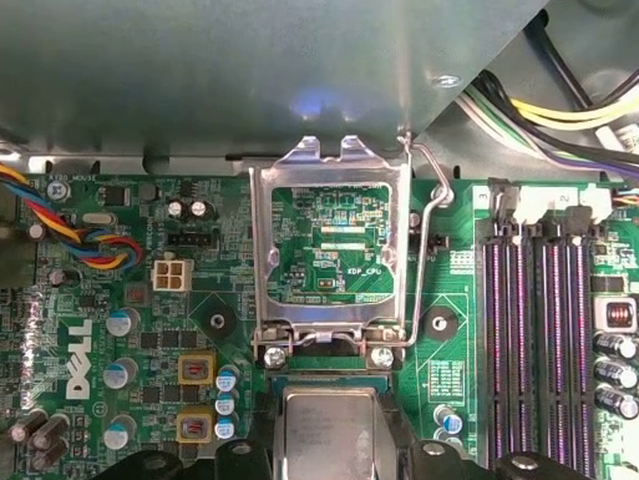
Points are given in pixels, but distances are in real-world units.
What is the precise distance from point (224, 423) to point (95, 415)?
0.149 feet

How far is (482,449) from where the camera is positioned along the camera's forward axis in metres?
0.167

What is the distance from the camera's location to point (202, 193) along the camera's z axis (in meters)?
0.169

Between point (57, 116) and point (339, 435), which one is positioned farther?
point (339, 435)

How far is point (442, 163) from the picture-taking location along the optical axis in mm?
186

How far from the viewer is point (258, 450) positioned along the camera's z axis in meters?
0.112

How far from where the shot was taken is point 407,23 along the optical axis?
0.262 feet

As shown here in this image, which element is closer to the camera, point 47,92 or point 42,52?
point 42,52

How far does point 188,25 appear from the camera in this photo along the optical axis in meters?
0.080

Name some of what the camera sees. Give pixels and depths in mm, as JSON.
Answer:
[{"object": "load plate", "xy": [264, 244], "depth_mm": 152}, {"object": "lever", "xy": [446, 197], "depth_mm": 154}]

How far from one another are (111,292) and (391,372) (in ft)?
0.325

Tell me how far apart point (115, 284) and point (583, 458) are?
16.7 cm

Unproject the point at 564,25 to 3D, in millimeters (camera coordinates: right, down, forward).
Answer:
(95, -83, 192)

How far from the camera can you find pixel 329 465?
6.32 inches

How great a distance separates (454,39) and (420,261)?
8.5cm

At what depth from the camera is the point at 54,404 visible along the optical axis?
0.533 ft

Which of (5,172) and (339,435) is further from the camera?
(339,435)

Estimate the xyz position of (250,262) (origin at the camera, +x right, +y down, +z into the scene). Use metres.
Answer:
(-0.024, 0.008, 0.169)
